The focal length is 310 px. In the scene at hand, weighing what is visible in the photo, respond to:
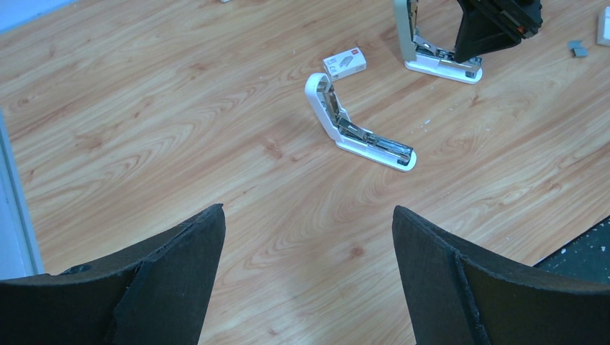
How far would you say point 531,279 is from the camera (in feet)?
0.22

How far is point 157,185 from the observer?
409 mm

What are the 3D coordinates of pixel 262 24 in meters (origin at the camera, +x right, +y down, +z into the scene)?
(-0.075, -0.237, 0.485)

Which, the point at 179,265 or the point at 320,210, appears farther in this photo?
the point at 320,210

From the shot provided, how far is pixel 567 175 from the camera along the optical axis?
1.257 feet

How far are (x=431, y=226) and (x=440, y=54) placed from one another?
375mm

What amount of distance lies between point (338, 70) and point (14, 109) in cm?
48.4

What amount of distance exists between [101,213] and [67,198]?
2.20 inches

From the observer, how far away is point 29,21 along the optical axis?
51.4 cm

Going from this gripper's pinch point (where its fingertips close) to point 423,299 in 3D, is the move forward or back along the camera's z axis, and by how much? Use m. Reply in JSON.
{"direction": "back", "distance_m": 0.040}

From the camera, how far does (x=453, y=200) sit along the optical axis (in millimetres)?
382

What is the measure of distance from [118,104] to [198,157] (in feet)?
0.52

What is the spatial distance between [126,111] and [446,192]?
45.5 cm

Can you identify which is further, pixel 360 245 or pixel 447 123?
pixel 447 123

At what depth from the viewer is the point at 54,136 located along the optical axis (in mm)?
441

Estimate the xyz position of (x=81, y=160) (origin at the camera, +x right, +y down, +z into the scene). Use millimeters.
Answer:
(-318, -21, 427)

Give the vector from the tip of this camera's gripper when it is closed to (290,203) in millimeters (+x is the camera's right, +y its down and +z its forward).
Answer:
(-23, 18, 242)

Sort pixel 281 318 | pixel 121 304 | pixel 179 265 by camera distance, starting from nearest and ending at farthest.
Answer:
pixel 121 304, pixel 179 265, pixel 281 318

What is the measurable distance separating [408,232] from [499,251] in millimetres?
303

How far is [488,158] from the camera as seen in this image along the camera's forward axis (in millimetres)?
396

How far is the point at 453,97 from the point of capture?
42.7 cm

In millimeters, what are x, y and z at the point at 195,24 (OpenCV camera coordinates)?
(-184, -242, 492)

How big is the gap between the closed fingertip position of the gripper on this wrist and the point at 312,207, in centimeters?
24.0

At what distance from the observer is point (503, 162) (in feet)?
1.29

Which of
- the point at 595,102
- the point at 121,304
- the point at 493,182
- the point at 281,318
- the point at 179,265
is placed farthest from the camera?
the point at 595,102

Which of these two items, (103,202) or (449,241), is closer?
(449,241)

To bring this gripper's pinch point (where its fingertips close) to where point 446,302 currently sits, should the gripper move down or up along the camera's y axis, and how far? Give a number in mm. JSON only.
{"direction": "down", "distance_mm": 20}
